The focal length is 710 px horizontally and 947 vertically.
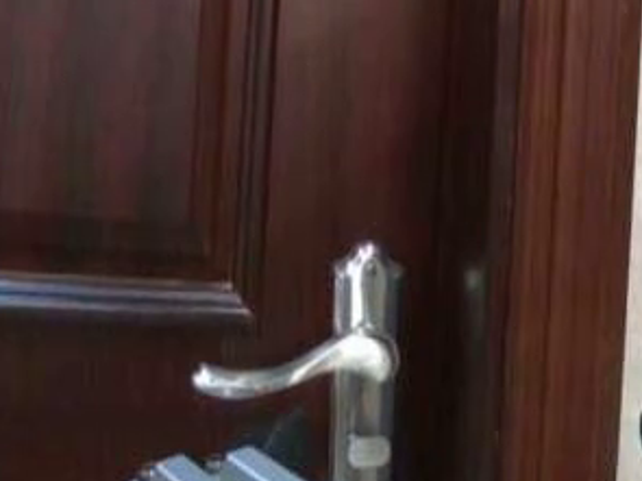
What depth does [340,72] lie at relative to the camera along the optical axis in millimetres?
445

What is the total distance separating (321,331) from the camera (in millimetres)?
449

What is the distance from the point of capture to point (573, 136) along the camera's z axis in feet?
1.135

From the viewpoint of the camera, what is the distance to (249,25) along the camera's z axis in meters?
0.439

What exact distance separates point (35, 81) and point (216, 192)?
109mm

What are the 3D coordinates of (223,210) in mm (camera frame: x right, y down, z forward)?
(-56, -15, 442)

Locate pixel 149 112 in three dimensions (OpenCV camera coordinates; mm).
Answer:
(-98, -58, 436)

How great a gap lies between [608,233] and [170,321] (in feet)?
0.826

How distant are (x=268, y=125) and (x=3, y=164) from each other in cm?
14.7

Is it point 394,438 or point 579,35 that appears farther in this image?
point 394,438

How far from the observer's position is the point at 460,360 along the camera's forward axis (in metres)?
0.406

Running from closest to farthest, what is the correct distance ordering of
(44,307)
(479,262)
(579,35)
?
(579,35)
(479,262)
(44,307)

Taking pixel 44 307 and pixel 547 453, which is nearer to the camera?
pixel 547 453

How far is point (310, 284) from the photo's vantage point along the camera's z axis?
447 millimetres

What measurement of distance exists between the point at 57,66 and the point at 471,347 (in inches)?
10.40

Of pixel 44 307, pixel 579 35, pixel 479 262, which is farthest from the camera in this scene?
pixel 44 307

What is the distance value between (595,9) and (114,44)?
0.273m

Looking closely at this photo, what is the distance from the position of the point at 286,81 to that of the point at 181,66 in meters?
0.061

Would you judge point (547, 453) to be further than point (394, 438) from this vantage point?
No

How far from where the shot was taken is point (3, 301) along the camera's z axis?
427 mm

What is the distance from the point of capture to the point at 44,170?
0.432 meters

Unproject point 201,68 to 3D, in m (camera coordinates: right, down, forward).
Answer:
(-0.069, -0.078, 0.437)

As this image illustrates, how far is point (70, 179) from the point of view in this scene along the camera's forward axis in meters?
0.433
